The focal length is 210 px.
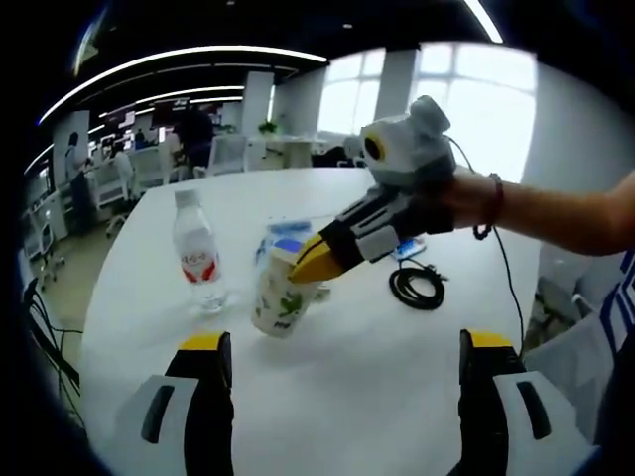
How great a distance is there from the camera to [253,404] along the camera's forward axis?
6.37 inches

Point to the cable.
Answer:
(417, 288)

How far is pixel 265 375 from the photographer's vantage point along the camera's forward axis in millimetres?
196

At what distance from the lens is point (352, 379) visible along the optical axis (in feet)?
0.686

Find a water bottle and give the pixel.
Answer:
(197, 252)

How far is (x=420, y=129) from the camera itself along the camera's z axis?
0.458ft

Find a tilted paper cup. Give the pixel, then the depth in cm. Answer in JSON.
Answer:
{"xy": [283, 295], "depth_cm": 18.8}

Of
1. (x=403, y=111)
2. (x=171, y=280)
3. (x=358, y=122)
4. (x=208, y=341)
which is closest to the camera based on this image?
(x=208, y=341)

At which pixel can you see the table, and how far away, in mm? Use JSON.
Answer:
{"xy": [377, 397], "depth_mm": 190}

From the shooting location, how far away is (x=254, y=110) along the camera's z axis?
4.433 m

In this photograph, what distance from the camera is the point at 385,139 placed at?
150 millimetres

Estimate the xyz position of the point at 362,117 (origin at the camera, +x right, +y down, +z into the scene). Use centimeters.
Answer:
(41.7, -221.4, 318.0)

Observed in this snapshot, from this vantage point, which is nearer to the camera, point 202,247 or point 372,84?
point 202,247

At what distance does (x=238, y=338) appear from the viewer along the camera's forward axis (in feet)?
0.754

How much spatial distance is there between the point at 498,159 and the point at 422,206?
2.547 meters

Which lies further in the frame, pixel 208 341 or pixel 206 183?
pixel 206 183

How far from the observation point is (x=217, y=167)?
69.15 inches

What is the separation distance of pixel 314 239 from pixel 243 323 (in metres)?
0.164

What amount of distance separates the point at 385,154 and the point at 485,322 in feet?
1.132

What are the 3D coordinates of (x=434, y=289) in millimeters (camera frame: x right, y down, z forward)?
(182, 84, 367)

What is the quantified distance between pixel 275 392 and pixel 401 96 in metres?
3.372
